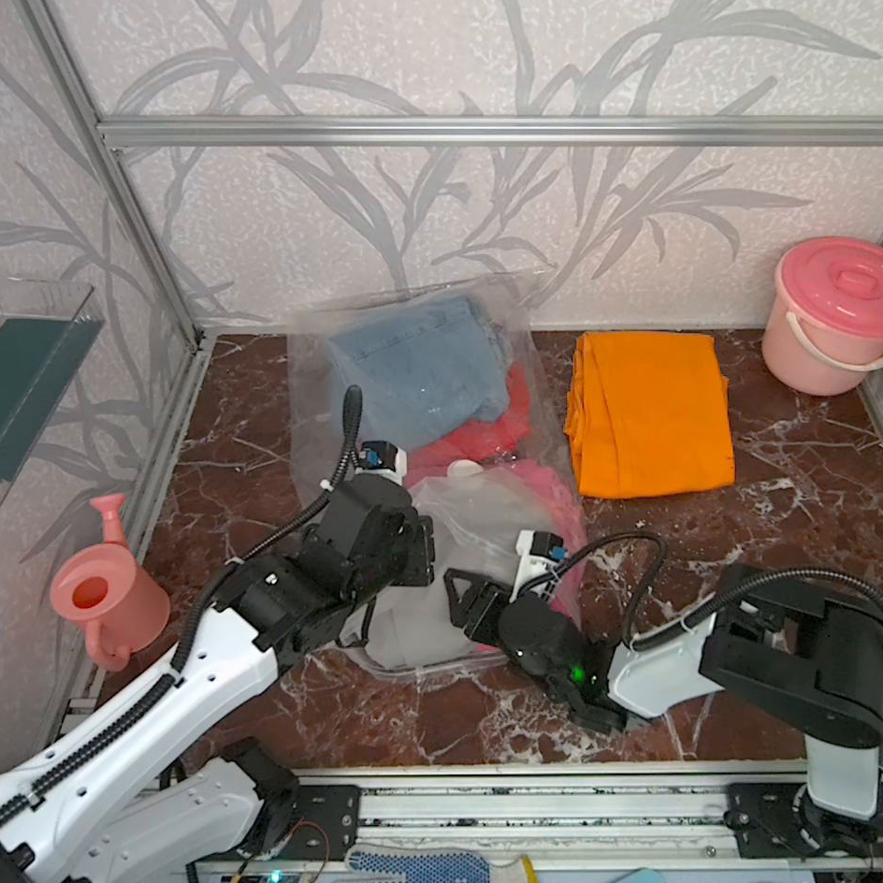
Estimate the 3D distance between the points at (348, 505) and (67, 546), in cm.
58.8
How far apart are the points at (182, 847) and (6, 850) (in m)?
0.20
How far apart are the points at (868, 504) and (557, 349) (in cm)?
53.6
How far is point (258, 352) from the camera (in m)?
1.21
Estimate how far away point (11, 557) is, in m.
0.83
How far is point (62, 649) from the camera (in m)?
0.91
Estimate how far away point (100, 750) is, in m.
0.43
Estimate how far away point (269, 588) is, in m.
0.54
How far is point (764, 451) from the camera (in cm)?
107.3
